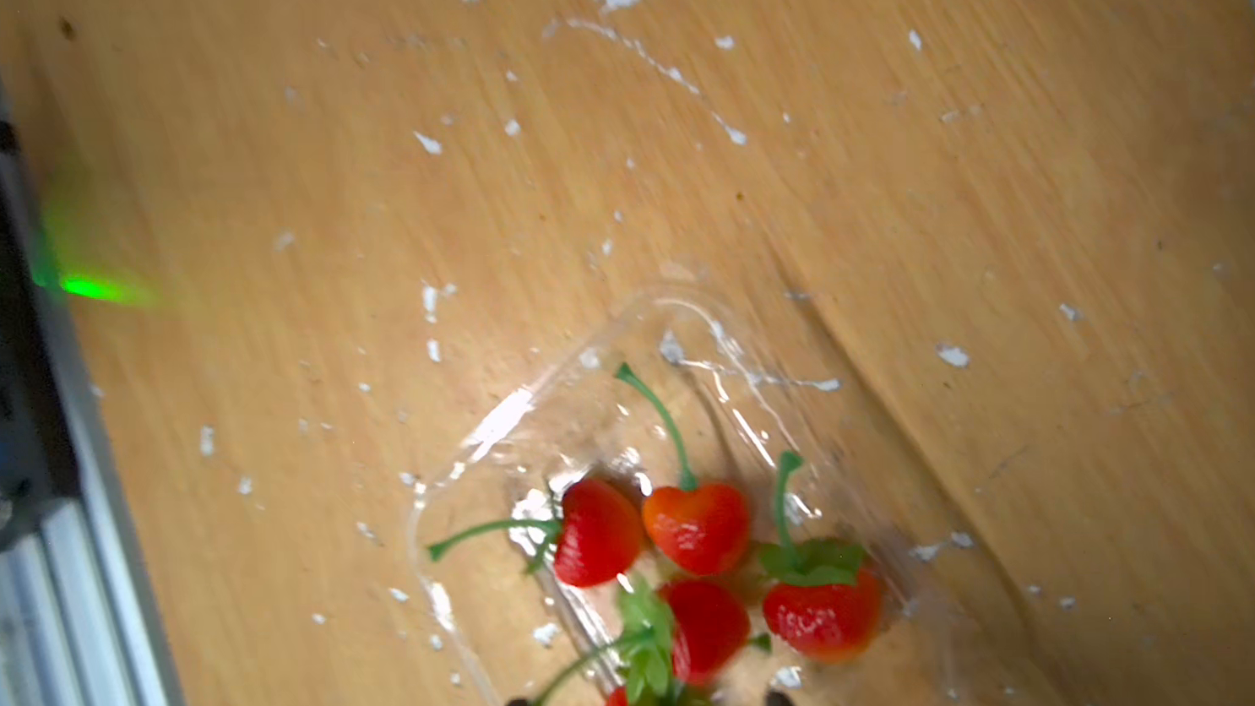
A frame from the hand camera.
How wide does the hand have to open to take the red strawberry @ [709, 614]? Use centimeters. Roughly is fine.

roughly 2 cm

Depth of the red strawberry @ [709, 614] from the viewer? Use centimeters. Roughly is fine.

roughly 15 cm

